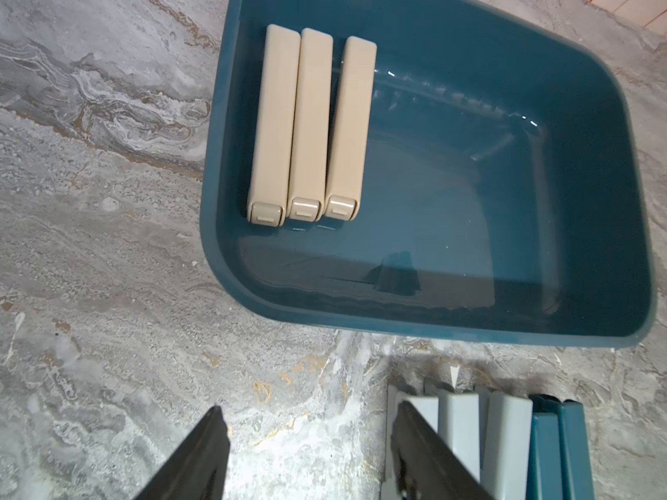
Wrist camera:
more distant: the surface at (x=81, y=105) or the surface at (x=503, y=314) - the surface at (x=503, y=314)
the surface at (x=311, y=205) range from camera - 20 cm
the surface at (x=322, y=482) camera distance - 20 cm
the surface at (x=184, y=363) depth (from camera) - 18 cm
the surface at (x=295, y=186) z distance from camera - 20 cm
